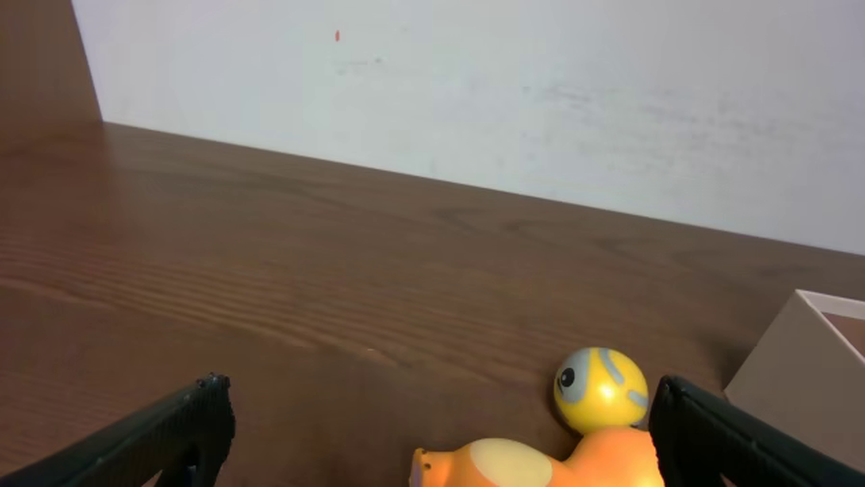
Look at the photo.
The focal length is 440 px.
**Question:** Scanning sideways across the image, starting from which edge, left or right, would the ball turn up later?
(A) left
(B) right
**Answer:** (A)

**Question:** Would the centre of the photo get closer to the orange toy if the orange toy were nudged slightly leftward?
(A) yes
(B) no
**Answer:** (A)

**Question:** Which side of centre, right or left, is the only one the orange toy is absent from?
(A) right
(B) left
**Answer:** (B)

